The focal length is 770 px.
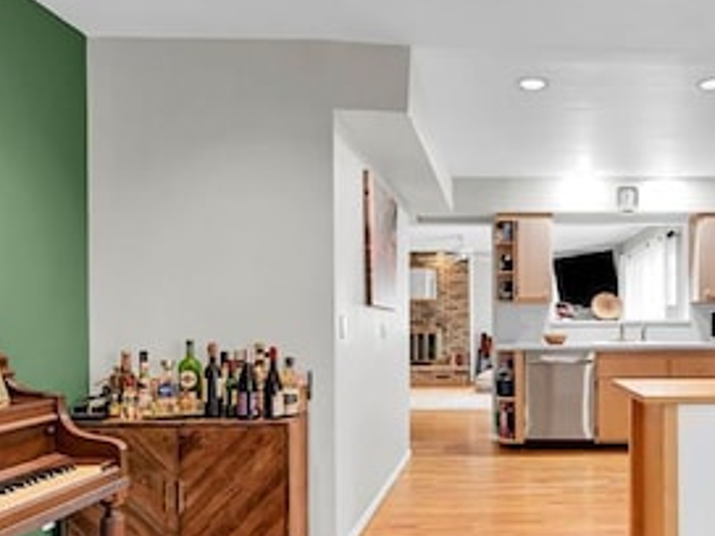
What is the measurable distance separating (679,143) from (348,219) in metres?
2.59

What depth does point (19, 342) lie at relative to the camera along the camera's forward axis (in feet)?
10.4

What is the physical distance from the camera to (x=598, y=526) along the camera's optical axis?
3844 millimetres

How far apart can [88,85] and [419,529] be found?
2.59 metres

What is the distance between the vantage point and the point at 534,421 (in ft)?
20.6

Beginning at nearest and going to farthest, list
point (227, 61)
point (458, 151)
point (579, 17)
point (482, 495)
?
point (579, 17)
point (227, 61)
point (482, 495)
point (458, 151)

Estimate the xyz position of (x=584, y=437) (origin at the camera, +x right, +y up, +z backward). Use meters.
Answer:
(1.91, -1.42, -6.17)

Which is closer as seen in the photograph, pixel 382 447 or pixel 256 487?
pixel 256 487

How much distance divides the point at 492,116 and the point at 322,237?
1683 millimetres

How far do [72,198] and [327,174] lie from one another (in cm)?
104

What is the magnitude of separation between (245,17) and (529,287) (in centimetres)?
393

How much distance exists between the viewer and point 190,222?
3.57 m

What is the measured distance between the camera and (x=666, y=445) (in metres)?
2.28

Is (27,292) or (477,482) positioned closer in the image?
(27,292)

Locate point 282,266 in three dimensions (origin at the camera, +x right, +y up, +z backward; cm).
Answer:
(-29, 0, -349)

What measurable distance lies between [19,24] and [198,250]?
40.5 inches

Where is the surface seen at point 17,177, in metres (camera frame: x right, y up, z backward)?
(-1.22, 0.32, -3.25)

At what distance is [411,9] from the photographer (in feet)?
10.2

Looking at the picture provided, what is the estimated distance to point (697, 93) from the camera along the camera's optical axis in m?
3.92

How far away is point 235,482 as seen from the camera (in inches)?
125

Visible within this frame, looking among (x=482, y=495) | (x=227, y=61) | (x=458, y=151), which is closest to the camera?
(x=227, y=61)

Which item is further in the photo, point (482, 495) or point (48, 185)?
point (482, 495)

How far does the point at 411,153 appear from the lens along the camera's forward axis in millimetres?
4250
